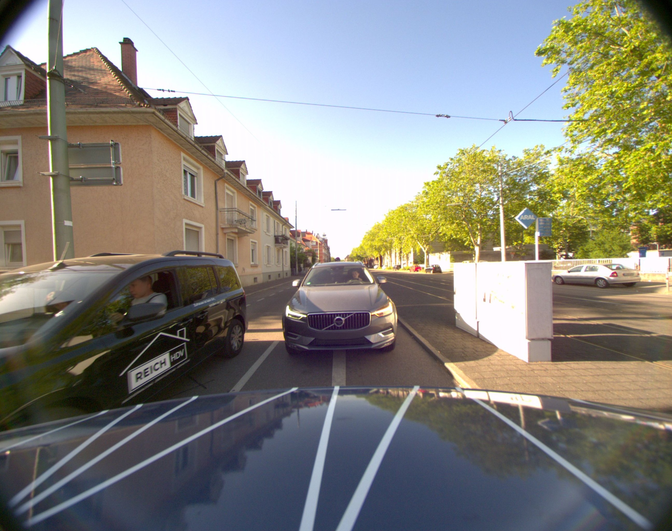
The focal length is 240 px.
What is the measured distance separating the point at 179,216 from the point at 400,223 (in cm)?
3904

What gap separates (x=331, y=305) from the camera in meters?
3.78

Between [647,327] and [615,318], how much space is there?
3.38ft

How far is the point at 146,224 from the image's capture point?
9.20 m

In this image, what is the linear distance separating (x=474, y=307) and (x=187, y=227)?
493 inches

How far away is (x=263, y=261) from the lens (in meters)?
22.3

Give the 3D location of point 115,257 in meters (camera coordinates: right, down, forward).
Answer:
(-8.69, -0.40, 9.24)

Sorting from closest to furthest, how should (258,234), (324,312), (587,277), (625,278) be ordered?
(324,312), (625,278), (587,277), (258,234)

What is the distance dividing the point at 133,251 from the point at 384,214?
56997 mm

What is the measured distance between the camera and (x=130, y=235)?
9211 mm

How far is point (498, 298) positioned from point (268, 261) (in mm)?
23171

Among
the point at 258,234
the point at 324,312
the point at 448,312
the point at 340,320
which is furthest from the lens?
the point at 258,234

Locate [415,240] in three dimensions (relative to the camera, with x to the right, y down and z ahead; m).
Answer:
(18.64, -6.52, 56.26)

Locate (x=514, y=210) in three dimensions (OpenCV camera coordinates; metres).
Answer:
(19.44, -6.32, 25.92)

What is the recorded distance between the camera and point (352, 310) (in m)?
3.62

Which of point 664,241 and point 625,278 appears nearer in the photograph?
point 625,278

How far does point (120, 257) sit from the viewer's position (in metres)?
9.24

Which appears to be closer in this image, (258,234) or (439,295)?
(439,295)

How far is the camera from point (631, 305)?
306 inches

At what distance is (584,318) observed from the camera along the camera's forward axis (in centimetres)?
614

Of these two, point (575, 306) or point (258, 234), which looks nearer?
point (575, 306)

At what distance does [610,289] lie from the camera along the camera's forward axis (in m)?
13.7

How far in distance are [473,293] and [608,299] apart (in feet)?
31.2
